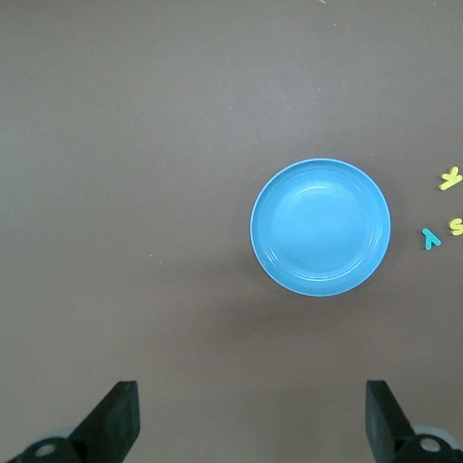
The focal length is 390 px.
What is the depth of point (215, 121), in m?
0.541
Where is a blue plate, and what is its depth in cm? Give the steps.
Pixel: (320, 219)
Opposite edges: (251, 227), (389, 227)
Size in pixels = 389 - 251 = 138 px
Actual size ≈ 19.5 cm
Depth = focal length × actual size / size in pixels = 390 × 19.5 / 138 = 55.1 cm
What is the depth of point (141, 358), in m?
0.613
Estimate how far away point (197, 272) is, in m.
0.584
